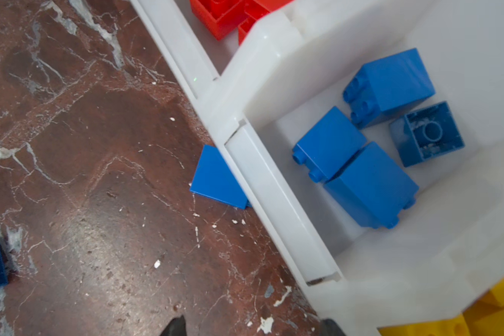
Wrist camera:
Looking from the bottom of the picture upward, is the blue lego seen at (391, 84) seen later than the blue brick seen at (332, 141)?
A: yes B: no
A

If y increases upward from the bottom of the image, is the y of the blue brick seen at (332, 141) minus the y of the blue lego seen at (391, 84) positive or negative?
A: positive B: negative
B

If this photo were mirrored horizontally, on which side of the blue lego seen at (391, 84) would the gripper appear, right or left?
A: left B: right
B

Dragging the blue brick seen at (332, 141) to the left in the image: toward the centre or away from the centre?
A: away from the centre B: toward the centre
B

